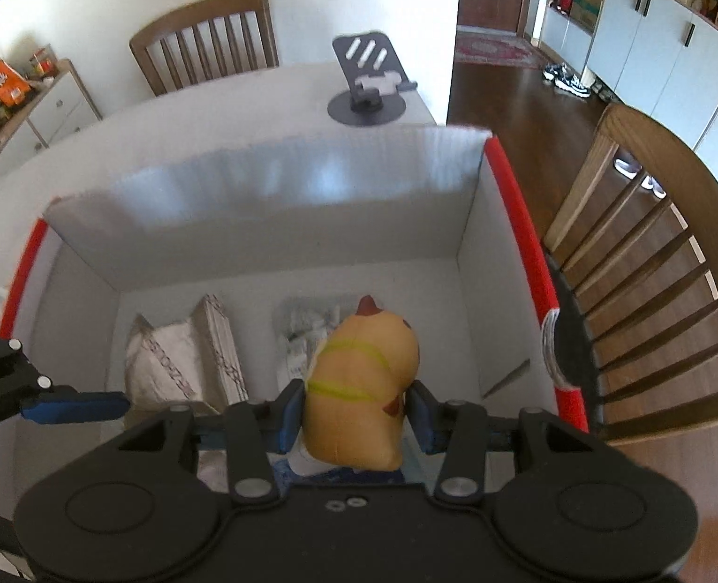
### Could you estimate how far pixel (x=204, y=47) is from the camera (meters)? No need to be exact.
0.74 meters

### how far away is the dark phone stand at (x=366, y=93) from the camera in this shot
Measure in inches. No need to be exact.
10 inches

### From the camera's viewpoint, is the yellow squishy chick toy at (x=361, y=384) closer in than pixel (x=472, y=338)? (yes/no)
yes

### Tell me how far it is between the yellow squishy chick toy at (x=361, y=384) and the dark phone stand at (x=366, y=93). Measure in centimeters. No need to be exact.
25 centimeters

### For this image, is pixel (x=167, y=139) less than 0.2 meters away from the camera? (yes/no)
no

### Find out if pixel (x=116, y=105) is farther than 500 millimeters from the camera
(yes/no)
yes

